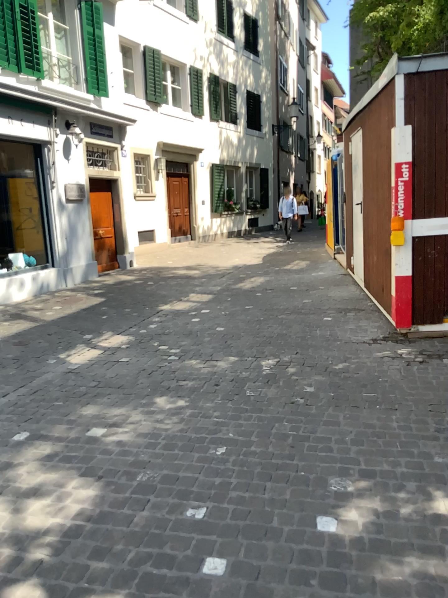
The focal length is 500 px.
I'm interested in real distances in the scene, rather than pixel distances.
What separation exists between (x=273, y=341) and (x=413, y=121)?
2327mm

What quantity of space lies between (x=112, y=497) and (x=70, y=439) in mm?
766

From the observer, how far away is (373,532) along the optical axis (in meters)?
2.04

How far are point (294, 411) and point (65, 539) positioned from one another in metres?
1.61

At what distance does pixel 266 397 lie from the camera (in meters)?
3.51

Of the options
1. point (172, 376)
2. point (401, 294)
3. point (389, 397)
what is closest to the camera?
point (389, 397)

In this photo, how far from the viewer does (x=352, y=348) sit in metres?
4.45

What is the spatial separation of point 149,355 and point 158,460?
1977 mm

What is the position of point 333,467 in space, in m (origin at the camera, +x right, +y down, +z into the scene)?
(0.56, 0.87, 2.54)

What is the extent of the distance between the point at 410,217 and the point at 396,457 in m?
2.54

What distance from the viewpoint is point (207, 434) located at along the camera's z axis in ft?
9.83

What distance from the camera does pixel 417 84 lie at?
167 inches

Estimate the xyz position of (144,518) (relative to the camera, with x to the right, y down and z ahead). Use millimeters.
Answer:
(-362, 997, 2238)

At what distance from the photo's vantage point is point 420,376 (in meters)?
3.65

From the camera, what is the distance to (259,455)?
2.71 m

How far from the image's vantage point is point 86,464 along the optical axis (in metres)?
2.73

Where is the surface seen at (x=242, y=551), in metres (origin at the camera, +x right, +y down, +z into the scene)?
(0.07, 1.01, 1.99)

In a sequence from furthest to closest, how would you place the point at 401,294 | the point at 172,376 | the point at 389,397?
1. the point at 401,294
2. the point at 172,376
3. the point at 389,397

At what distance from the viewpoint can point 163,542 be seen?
208 cm

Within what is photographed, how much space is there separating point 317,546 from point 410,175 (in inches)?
134

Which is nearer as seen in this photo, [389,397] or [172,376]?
[389,397]

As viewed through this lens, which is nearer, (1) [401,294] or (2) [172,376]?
(2) [172,376]
